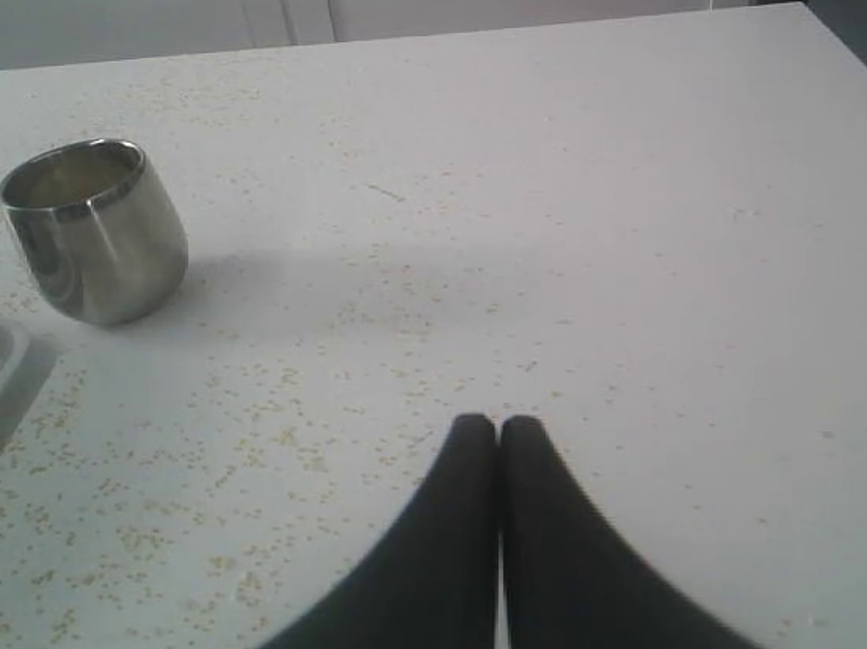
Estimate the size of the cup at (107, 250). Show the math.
True span ≈ 9.8 cm
Opposite edges: (56, 148), (140, 316)
Span in the image = √((140 - 56)² + (316 - 148)²) = 188 px
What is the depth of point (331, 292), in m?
0.427
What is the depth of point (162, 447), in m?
0.348
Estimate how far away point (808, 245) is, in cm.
43.8
